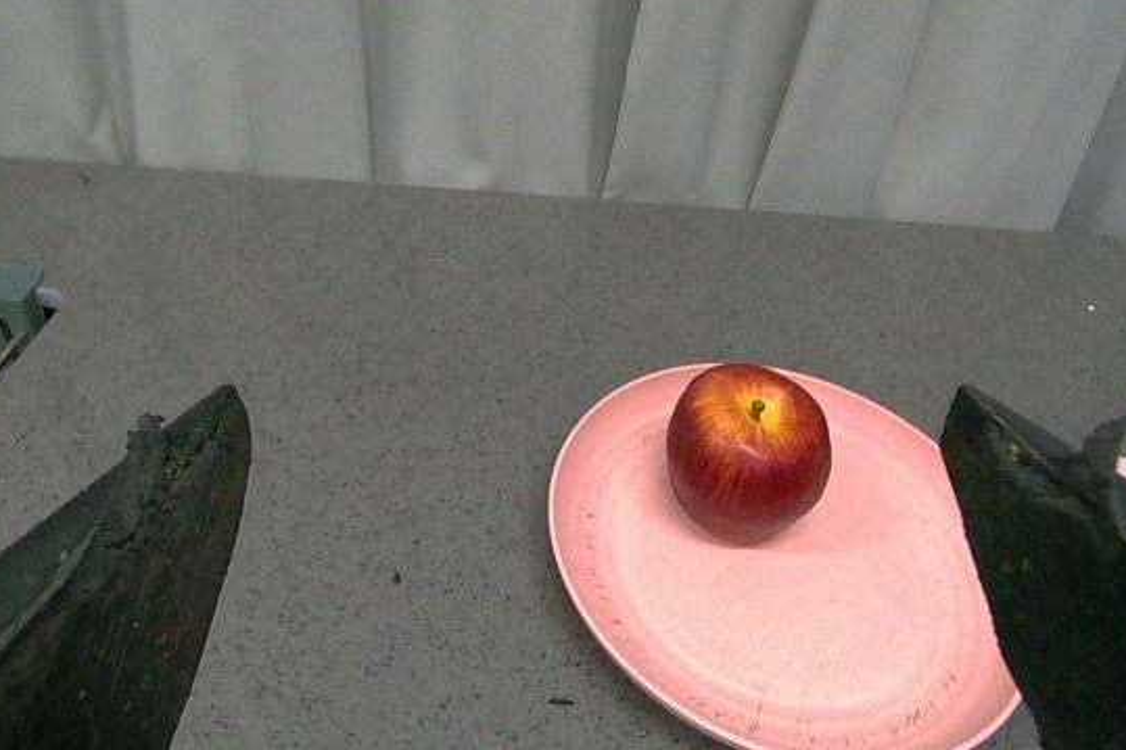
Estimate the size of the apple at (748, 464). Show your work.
True size ≈ 8.5 cm
Edges: (748, 364), (748, 544)
Apparent size = 544 - 364 = 180 px
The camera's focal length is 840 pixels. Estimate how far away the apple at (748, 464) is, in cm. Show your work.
Distance from the camera = focal length × true size / apparent size = 840 × 8.5 / 180 = 39.7 cm
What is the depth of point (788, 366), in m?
0.547
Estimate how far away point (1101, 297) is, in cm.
64.2
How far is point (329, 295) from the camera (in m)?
0.582
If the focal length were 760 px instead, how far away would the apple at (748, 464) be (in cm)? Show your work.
Distance from the camera = focal length × true size / apparent size = 760 × 8.5 / 180 = 35.9 cm
